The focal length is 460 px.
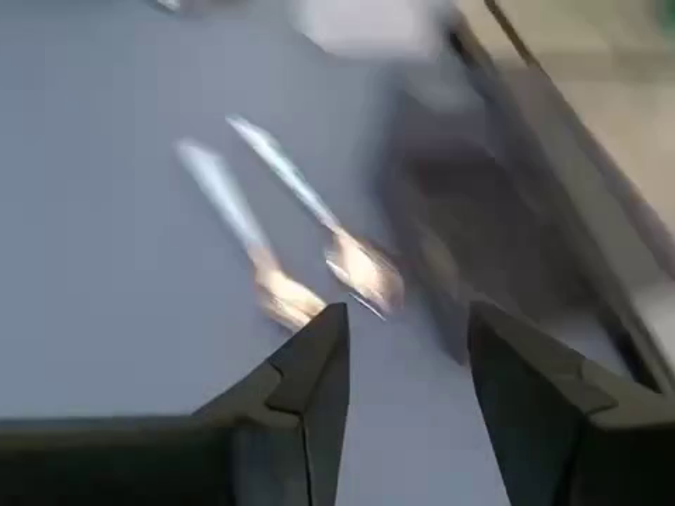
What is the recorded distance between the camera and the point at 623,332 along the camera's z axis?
1.045 feet

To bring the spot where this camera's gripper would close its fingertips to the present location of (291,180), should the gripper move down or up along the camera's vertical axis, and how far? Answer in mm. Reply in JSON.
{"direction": "up", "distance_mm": 72}

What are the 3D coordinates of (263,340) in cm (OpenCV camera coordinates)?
(-4.4, 5.3, 28.2)

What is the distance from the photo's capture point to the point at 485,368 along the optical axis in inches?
3.60

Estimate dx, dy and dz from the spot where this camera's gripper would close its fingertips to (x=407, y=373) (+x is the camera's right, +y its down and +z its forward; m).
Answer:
(0.028, 0.057, 0.179)

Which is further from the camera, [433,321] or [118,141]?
[118,141]

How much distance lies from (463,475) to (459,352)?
7.4cm

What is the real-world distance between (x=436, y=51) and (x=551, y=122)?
0.599ft

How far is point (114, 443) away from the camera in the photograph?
0.037 m

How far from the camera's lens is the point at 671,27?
2526 mm

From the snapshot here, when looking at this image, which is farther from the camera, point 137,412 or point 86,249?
point 86,249

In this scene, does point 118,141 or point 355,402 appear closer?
point 355,402

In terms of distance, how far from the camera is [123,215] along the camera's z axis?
30.9 centimetres

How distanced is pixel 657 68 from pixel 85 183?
2.769 meters

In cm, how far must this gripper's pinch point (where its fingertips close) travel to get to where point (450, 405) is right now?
19.7

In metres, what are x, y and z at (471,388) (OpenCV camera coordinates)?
(0.086, 0.087, 0.290)

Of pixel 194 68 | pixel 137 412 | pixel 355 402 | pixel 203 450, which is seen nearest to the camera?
pixel 203 450

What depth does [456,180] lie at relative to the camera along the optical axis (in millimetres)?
374

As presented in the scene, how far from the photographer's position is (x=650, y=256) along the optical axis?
11.34 inches

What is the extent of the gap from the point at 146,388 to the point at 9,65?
282mm

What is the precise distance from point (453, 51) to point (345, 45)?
12.0cm

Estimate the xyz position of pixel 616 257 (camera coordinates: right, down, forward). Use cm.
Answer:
(19.8, 0.3, 31.5)

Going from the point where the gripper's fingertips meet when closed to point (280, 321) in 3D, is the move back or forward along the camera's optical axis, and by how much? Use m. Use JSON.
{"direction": "forward", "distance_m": 0.182}

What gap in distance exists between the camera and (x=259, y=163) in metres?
0.353

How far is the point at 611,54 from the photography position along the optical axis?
2.225 metres

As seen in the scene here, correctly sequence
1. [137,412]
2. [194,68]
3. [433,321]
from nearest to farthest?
[137,412] < [433,321] < [194,68]

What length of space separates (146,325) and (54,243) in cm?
8.1
